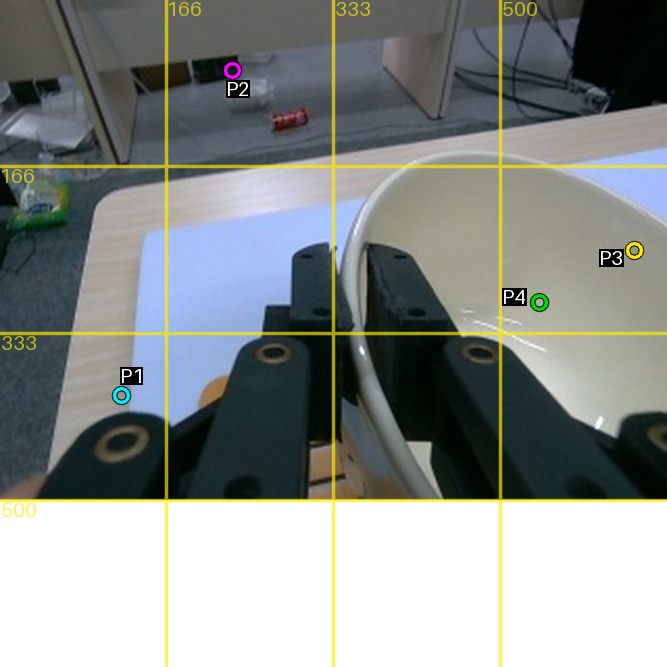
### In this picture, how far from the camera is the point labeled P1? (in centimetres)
23.4 centimeters or so.

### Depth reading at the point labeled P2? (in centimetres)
Looks like 209.8 centimeters.

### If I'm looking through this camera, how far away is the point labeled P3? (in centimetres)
12.6 centimeters from the camera.

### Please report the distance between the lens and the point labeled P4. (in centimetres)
14.6 centimeters.

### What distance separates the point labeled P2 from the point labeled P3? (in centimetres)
My estimate is 221.8 centimeters.

